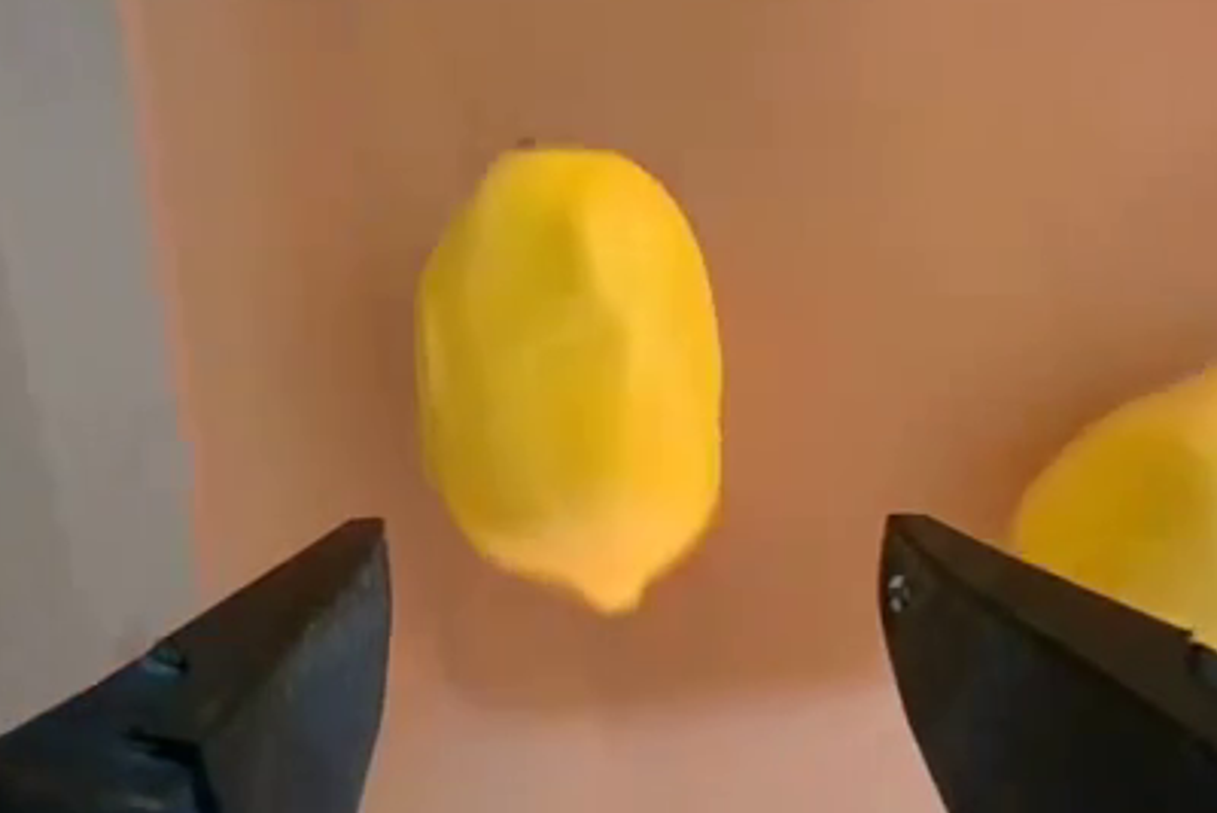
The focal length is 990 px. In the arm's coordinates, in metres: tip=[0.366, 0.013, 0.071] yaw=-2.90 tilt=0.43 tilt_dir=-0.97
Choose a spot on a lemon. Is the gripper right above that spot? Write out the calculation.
Lemon: pixel (567, 324)
Where the gripper would land: (643, 543)
Error right in the image ≈ -0.010 m
Error up in the image ≈ 0.030 m
Image right, in the arm's axes = (cos(yaw), sin(yaw)) = (cos(-2.90), sin(-2.90)) = (-0.971, -0.239)
Image up, in the arm's axes = (-sin(yaw), cos(yaw)) = (0.239, -0.971)
Move = error right · image right + error up · image up = -0.010 · (-0.971, -0.239) + 0.030 · (0.239, -0.971) = (0.017, -0.027) m
Target = tip + move = (0.366, 0.013) + (0.017, -0.027) = (0.383, -0.014) m
Distance to move = √(0.017² + (-0.027)²) = 0.032 m
Lined up (within 0.02 m)? 0.032 ≥ 0.02, so no
